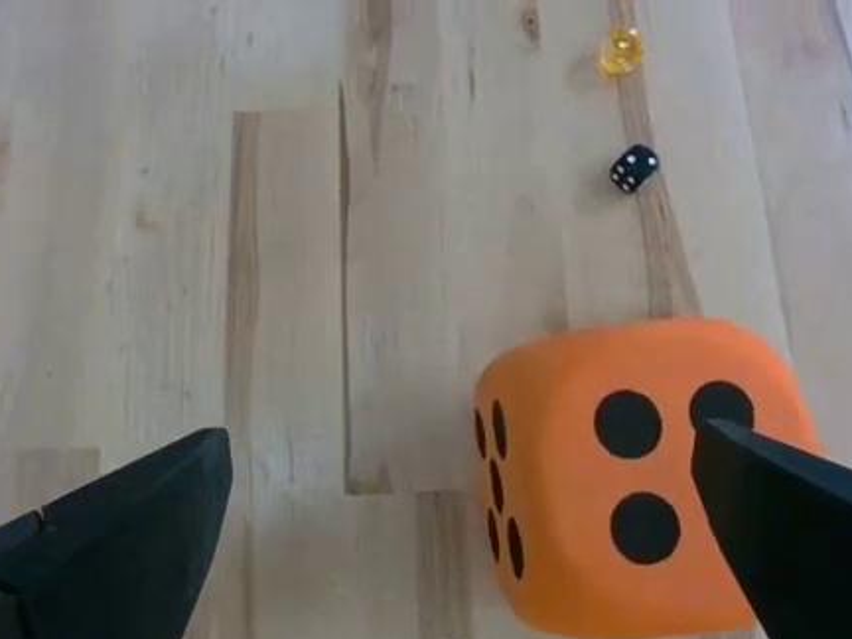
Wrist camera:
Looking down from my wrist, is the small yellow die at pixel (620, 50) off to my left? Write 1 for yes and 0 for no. 0
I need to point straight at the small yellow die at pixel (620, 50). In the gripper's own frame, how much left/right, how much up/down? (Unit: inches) 3.0 inches right; 3.2 inches up
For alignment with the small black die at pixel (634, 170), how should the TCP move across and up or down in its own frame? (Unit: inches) 3.0 inches right; 1.3 inches up
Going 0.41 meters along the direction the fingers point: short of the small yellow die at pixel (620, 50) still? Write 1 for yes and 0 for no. 0
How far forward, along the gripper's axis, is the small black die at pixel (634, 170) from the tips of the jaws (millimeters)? ~166 millimeters
